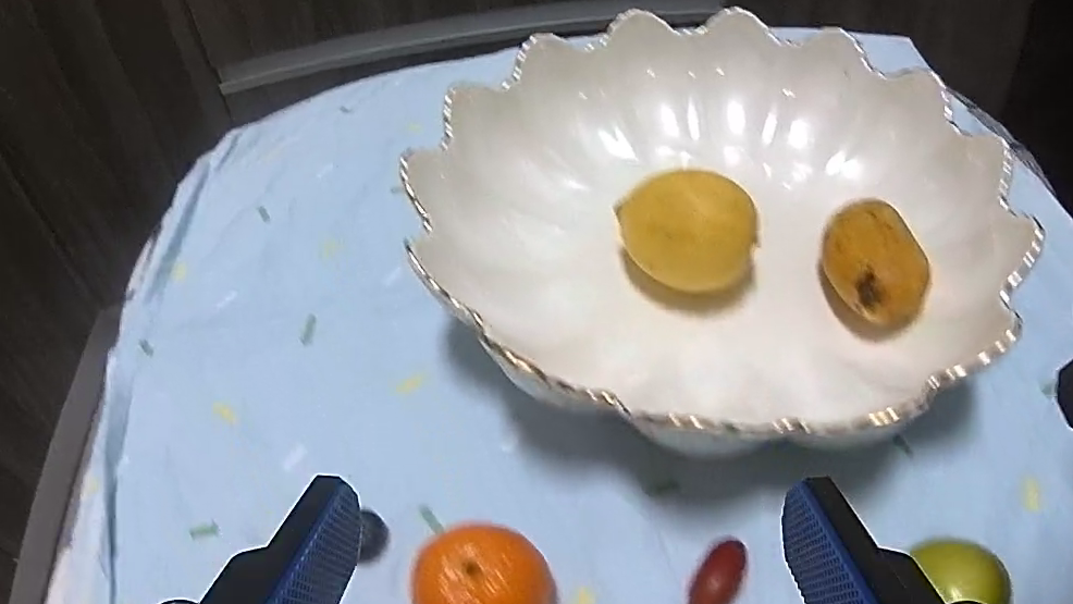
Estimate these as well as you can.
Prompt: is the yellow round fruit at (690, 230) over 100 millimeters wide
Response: no

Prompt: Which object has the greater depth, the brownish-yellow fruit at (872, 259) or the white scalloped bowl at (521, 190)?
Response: The white scalloped bowl is the more distant one.

